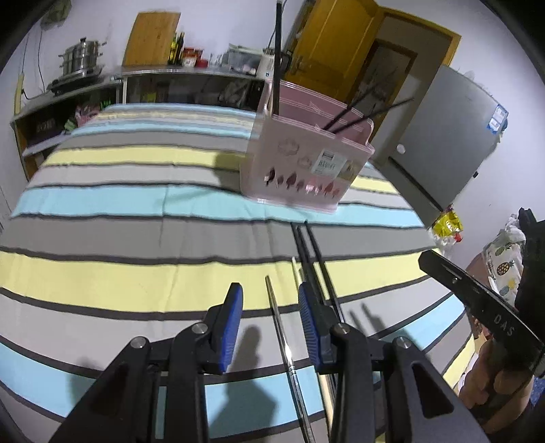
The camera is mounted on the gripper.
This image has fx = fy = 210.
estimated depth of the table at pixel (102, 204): 7.0 in
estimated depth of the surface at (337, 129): 7.9 in
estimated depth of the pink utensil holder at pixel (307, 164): 9.2 in
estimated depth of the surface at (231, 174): 11.0 in
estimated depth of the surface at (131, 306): 5.3 in
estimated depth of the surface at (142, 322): 5.1 in
